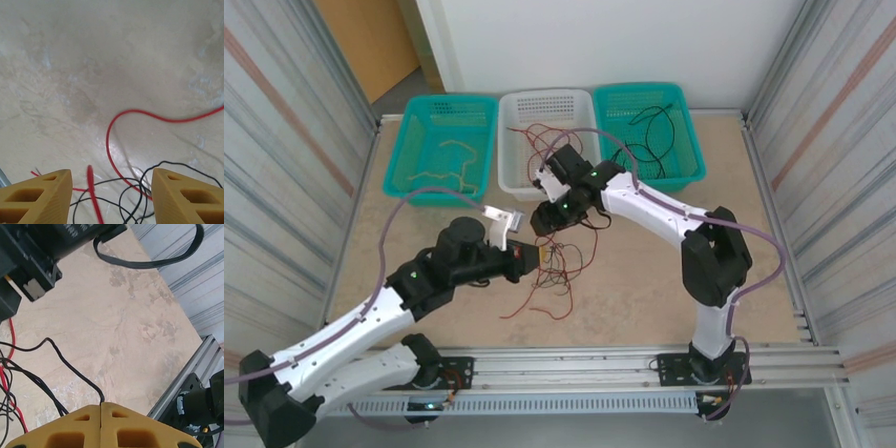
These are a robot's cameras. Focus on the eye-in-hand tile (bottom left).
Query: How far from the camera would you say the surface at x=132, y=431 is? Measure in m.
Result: 0.073m
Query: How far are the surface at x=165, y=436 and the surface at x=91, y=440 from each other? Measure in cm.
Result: 2.0cm
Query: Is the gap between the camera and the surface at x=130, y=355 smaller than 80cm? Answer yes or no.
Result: Yes
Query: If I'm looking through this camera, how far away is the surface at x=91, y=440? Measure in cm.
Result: 6.6cm
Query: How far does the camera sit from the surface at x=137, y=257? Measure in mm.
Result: 625mm
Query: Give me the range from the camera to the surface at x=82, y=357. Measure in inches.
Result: 15.0in
